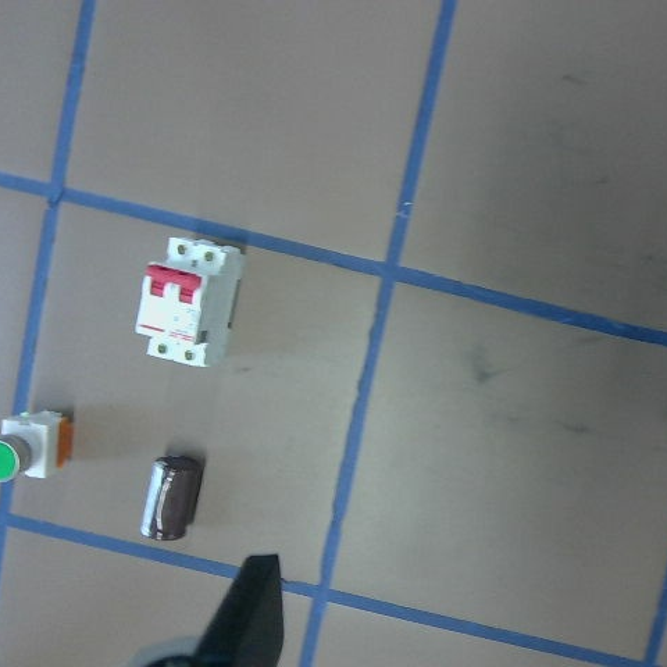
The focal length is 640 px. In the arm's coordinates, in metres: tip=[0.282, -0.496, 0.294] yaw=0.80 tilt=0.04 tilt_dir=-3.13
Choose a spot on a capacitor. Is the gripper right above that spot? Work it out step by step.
Capacitor: at (173, 492)
Spot straight below the gripper: (450, 383)
Gap right in the picture ≈ -0.194 m
Gap up in the picture ≈ -0.071 m
Picture right, in the arm's axes = (cos(yaw), sin(yaw)) = (cos(0.80), sin(0.80)) = (0.697, 0.717)
Picture up, in the arm's axes = (-sin(yaw), cos(yaw)) = (-0.717, 0.697)
Move = gap right × picture right + gap up × picture up = -0.194 × (0.697, 0.717) + (-0.071) × (-0.717, 0.697) = (-0.084, -0.189) m
Goal = tip + move = (0.282, -0.496) + (-0.084, -0.189) = (0.198, -0.685) m
Distance to move = √((-0.084)² + (-0.189)²) = 0.207 m
Lined up (within 0.02 m)? 0.207 ≥ 0.02, so no
